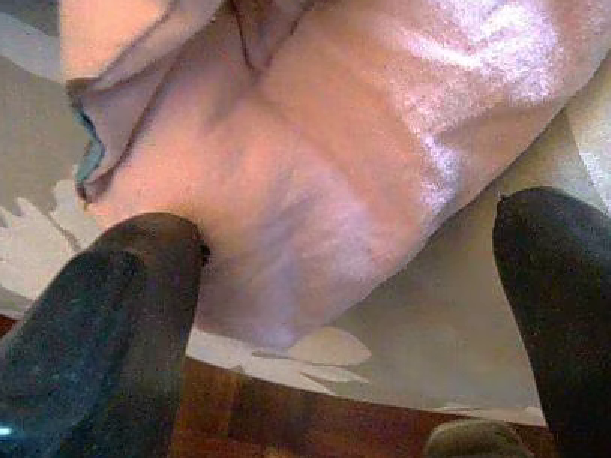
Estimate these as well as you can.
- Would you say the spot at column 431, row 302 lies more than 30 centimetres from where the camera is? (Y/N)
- N
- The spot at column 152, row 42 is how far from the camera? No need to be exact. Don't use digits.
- Eight centimetres
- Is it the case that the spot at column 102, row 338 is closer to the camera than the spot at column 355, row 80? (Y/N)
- Y
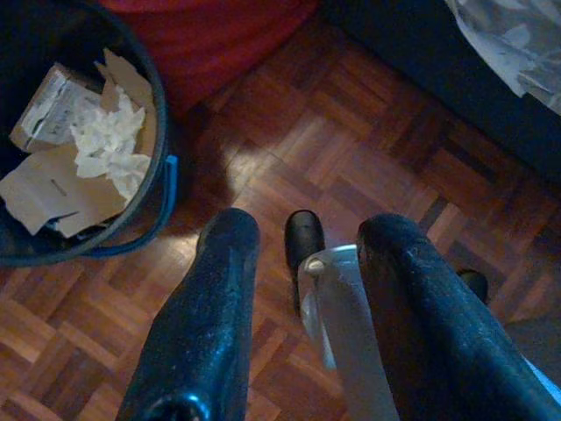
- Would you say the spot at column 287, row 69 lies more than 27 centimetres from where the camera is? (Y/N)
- Y
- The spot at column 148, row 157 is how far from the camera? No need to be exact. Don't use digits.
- Forty-nine centimetres
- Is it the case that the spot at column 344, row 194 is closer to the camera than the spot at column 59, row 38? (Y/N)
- N
